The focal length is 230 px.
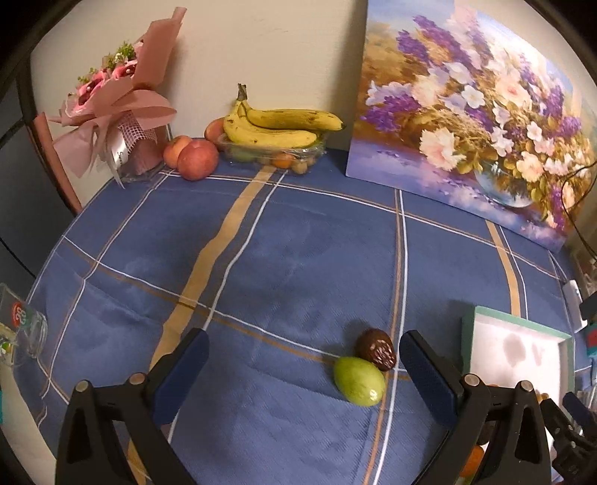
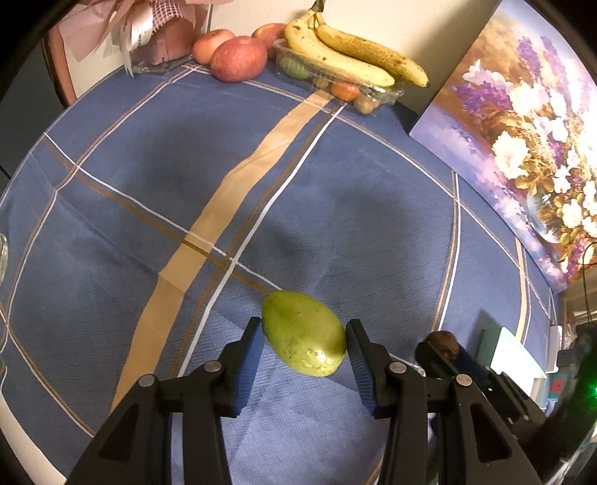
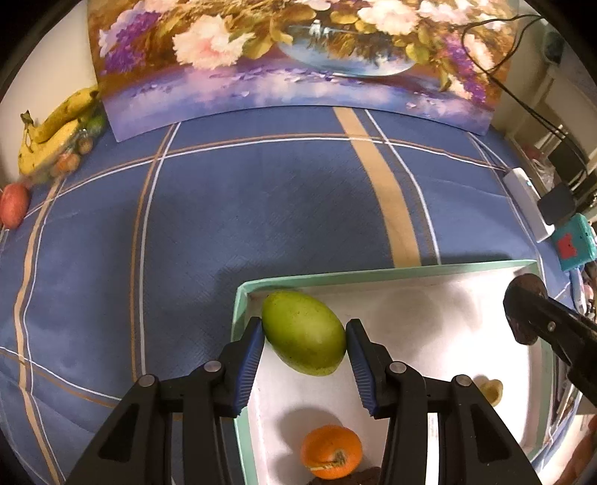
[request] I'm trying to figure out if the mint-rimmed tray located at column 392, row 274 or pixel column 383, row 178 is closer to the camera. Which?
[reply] The mint-rimmed tray located at column 392, row 274.
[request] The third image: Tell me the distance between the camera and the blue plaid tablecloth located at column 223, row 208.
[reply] Approximately 16.5 centimeters.
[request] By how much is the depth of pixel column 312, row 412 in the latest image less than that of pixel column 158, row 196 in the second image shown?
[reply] 4.3 centimeters.
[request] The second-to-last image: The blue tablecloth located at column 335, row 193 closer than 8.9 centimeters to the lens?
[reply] Nope.
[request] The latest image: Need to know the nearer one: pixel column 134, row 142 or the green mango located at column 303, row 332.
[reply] The green mango located at column 303, row 332.
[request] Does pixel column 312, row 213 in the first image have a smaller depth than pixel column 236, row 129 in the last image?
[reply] Nope.
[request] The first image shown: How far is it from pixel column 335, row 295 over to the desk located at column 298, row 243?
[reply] Approximately 8.1 centimeters.
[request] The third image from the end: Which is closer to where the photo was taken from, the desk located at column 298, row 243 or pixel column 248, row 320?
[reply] Pixel column 248, row 320.
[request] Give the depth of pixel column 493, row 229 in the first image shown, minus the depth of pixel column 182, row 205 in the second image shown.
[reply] 15.3 centimeters.
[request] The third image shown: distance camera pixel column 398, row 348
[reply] Approximately 13.9 centimeters.
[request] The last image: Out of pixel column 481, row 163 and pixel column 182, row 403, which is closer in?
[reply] Pixel column 182, row 403.
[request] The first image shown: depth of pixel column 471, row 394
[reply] Approximately 5.3 centimeters.
